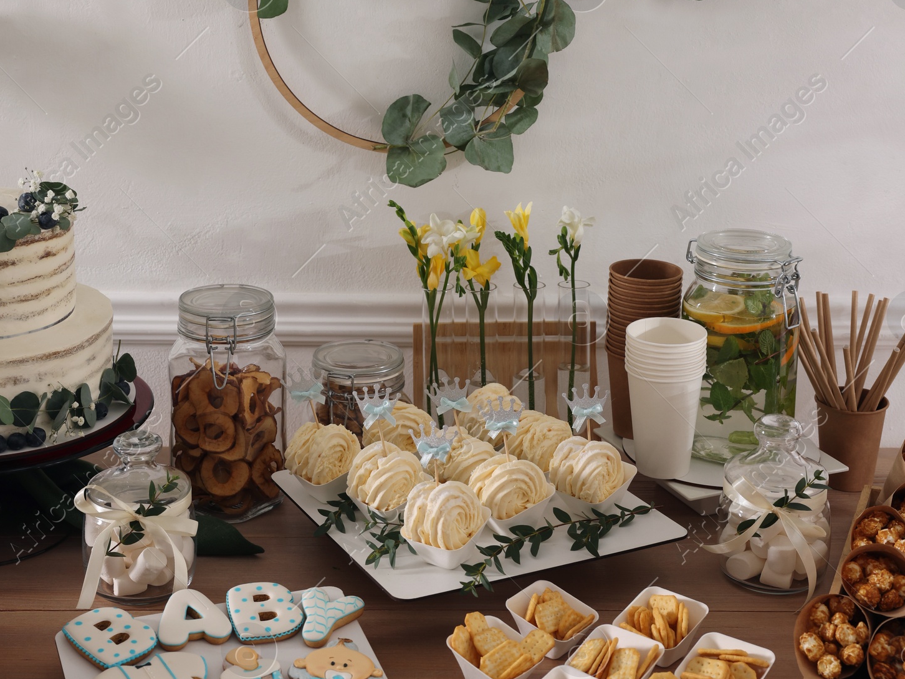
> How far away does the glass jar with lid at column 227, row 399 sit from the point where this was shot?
1.37 metres
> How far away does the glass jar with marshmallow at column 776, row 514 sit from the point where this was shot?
1.25 metres
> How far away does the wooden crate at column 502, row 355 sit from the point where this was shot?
1.54 metres
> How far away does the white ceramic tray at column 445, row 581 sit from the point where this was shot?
1.22 metres
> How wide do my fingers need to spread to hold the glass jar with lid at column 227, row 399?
0.10 metres
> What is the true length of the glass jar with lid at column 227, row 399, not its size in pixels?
0.20 metres
